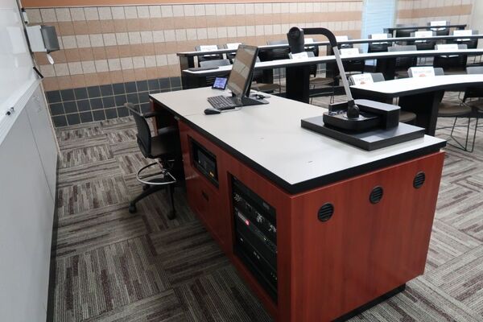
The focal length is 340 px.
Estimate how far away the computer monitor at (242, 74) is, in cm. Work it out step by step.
Edges: (247, 44), (236, 96)
Physical size ≈ 33.3 cm
Apparent size = √((247 - 236)² + (96 - 44)²) = 53 px
Distance = focal length × physical size / apparent size = 340 × 33.3 / 53 = 213.6 cm
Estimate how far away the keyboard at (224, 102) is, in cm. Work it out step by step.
Edges: (207, 98), (237, 106)
Physical size ≈ 20.3 cm
Apparent size = √((237 - 207)² + (106 - 98)²) = 31 px
Distance = focal length × physical size / apparent size = 340 × 20.3 / 31 = 222.6 cm
